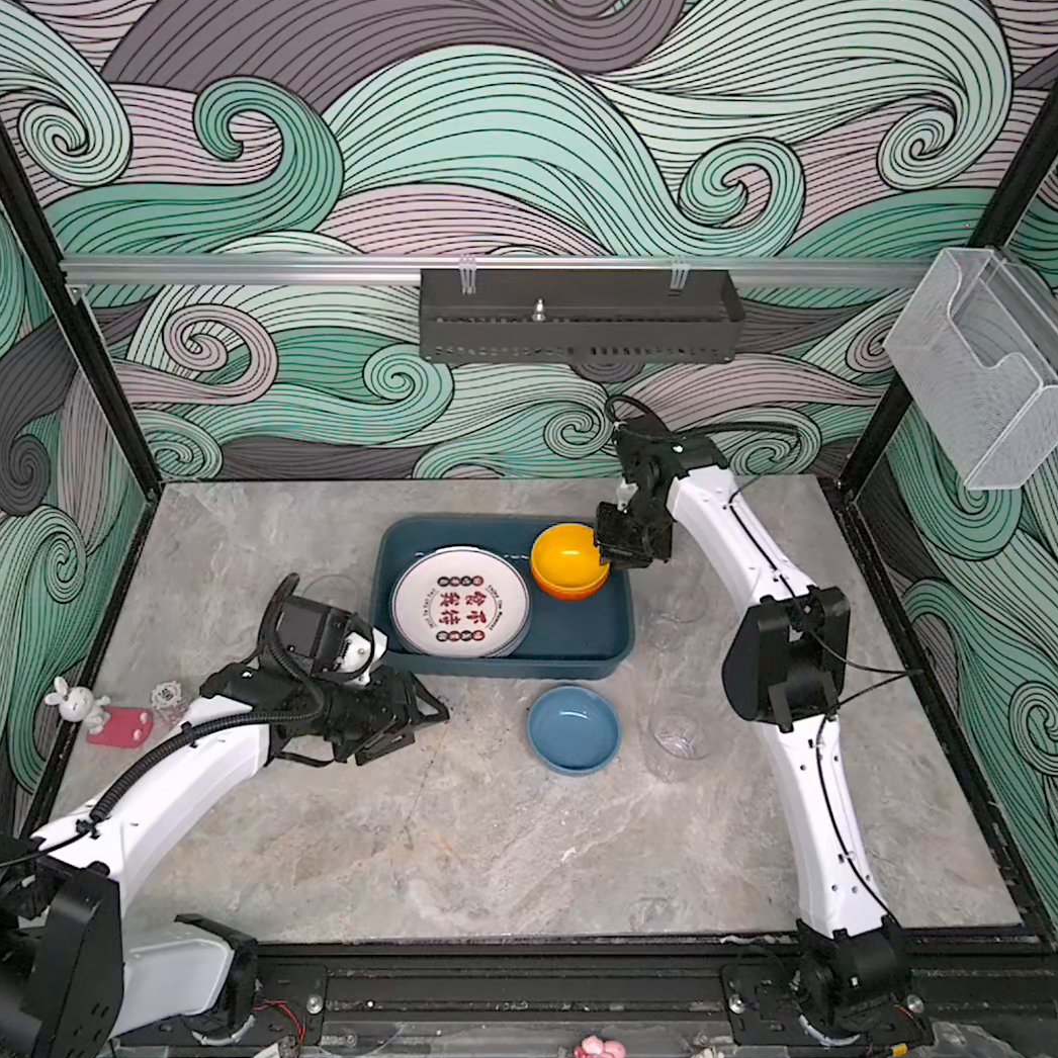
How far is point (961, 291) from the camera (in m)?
0.966
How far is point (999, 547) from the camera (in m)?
0.952
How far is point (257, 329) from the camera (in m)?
1.080
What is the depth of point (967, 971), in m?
0.780
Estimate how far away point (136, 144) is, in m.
0.880
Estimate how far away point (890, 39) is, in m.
0.794
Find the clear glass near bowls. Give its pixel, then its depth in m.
(682, 735), 0.931 m
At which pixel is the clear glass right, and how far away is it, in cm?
(673, 605), 106.6 cm
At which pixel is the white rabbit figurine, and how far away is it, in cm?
(74, 702), 89.0 cm
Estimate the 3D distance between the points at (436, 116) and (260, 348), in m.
0.421
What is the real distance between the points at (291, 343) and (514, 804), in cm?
71.4
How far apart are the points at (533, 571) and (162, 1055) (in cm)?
69.2
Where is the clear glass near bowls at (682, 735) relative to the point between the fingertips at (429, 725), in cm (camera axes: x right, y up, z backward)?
31.5, -3.9, -10.6
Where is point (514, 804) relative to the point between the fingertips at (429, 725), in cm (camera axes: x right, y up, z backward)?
10.0, -11.2, -6.7
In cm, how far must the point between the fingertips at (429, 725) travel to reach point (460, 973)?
25.7
